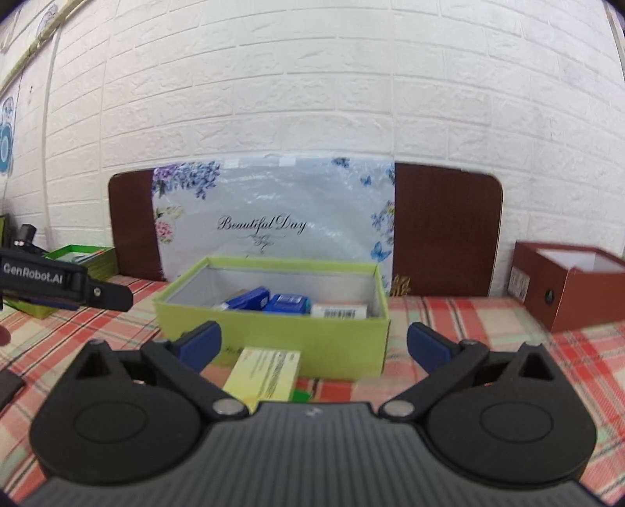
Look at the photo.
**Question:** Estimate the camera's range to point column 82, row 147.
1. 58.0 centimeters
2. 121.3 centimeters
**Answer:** 1. 58.0 centimeters

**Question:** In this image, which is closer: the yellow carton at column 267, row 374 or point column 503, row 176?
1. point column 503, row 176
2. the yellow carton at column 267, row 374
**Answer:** 2. the yellow carton at column 267, row 374

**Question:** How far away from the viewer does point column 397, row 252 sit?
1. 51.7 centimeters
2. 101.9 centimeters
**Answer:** 1. 51.7 centimeters

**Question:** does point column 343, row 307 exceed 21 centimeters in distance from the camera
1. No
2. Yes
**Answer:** 2. Yes

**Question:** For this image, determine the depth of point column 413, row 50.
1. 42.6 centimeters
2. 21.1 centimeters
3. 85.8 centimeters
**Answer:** 1. 42.6 centimeters

